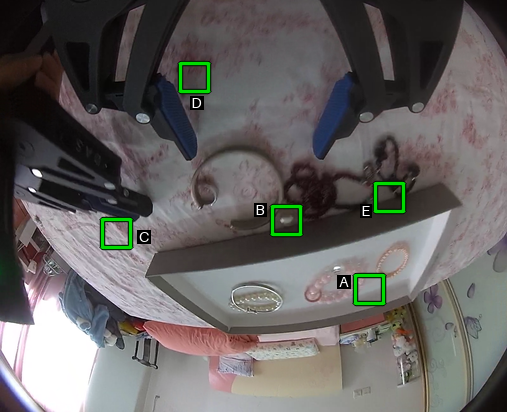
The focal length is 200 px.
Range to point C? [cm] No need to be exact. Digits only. 19
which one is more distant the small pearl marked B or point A point A
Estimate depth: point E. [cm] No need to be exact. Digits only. 14
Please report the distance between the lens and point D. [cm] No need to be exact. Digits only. 10
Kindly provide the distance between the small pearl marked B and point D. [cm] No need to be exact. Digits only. 12
